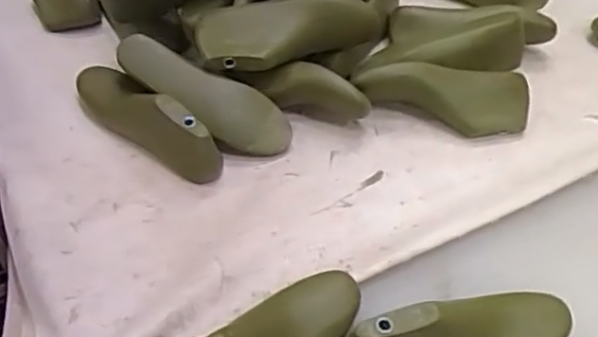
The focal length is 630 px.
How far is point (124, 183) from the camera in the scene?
0.780 m

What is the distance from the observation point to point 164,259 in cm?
71.3

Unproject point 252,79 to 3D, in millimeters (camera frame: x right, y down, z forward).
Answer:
(-61, -116, 825)

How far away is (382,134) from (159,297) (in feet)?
1.218

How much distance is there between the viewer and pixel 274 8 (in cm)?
82.4

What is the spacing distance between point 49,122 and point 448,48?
545 millimetres

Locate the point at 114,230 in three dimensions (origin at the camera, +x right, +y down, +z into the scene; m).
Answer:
(-0.215, 0.072, 0.734)

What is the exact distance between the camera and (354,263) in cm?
71.5

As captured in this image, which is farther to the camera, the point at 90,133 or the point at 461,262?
the point at 90,133

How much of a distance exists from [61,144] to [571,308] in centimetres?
63.1

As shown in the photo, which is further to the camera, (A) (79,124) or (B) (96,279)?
(A) (79,124)

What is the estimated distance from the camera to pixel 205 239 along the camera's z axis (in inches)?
28.87

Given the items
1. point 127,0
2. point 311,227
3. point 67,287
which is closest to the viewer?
point 67,287

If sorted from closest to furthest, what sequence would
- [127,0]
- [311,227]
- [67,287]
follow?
[67,287], [311,227], [127,0]

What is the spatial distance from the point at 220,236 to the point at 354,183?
18.7 centimetres

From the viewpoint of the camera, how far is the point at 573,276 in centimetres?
70.6

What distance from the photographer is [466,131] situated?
0.863 metres

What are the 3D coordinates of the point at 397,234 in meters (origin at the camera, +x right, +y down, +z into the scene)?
(0.117, 0.078, 0.749)

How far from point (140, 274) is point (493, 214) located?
42.7 centimetres

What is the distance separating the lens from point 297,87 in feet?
2.733

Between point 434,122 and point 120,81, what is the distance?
0.431m

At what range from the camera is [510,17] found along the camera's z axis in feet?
2.916
